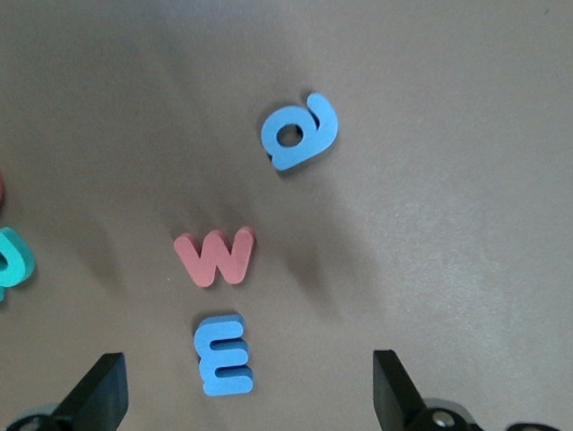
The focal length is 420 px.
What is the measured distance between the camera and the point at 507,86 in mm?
178

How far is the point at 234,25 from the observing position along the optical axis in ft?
0.58

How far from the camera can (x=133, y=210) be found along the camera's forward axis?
0.630ft

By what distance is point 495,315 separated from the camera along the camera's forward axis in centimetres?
19.5

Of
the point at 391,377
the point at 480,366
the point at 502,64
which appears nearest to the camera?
the point at 391,377

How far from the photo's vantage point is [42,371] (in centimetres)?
20.8

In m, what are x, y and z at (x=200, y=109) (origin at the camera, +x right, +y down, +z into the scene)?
(-0.038, -0.047, 0.183)

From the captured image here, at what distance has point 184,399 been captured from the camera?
208 mm

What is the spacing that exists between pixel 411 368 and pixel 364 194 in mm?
86

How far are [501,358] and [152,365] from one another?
166 mm

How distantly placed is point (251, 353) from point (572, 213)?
0.16 m

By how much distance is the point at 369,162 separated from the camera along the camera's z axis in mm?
185

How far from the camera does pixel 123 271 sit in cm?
19.7

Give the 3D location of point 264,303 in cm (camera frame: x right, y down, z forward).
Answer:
(-1.1, 4.1, 19.8)

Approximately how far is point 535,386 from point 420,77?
0.15 metres

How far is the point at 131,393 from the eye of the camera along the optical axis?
0.682 feet

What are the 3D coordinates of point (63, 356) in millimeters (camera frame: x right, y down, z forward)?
(-111, 70, 206)

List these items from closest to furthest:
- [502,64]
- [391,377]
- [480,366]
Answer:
[391,377], [502,64], [480,366]

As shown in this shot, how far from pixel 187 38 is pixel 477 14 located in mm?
123

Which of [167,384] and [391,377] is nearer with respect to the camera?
[391,377]

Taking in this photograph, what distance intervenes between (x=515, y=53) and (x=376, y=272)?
0.364 feet

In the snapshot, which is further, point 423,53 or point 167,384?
point 167,384

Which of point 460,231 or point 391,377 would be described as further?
point 460,231
